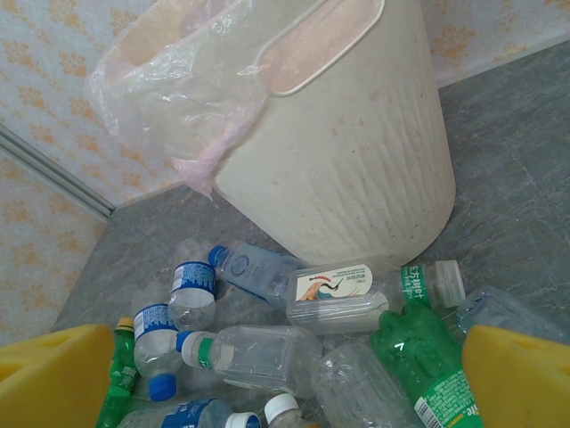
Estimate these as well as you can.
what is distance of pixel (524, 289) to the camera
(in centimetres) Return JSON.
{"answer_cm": 30.0}
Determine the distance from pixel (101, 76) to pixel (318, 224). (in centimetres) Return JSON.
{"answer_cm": 19.1}
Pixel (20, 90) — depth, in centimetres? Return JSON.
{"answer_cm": 66.1}
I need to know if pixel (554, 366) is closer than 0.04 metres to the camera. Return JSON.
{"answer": false}
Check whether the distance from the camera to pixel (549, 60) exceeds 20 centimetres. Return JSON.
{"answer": true}
